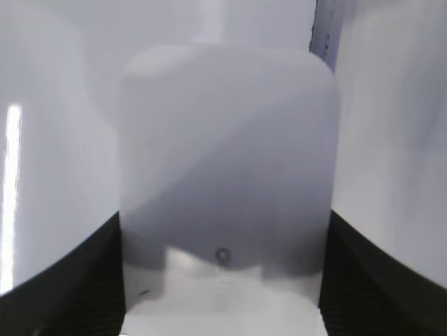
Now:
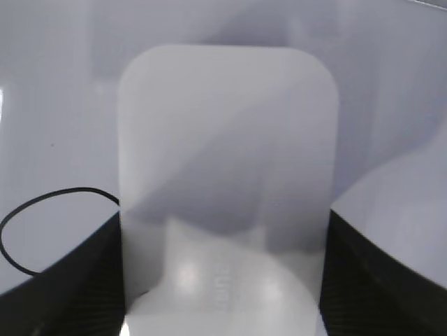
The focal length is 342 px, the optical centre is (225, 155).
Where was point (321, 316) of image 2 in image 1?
on the gripper
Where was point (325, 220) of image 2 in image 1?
on the gripper
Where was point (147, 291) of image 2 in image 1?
moved
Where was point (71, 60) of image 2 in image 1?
out of view
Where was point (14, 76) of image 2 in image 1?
out of view
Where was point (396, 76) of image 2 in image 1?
out of view
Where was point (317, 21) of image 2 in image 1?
out of view
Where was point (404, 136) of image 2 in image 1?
out of view
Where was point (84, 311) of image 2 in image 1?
on the gripper
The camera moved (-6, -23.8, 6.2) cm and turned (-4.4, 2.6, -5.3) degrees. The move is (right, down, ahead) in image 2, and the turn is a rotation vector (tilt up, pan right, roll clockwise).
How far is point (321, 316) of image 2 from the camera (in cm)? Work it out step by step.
Match in image 1: it moves with the camera, so can't triangulate
Estimated depth ≈ 10.6 cm
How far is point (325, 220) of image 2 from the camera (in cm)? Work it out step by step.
Match in image 1: it moves with the camera, so can't triangulate
Estimated depth ≈ 10.3 cm
